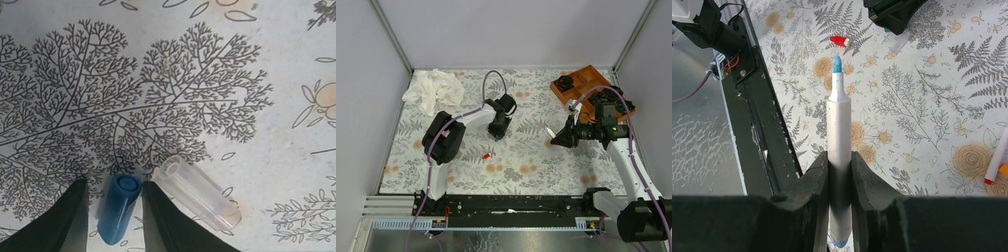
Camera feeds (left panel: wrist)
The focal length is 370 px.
Looking at the smooth cylindrical blue cap seen at (118, 210) and the flower-printed bench seen at (14, 16), the camera sits closer to the flower-printed bench.
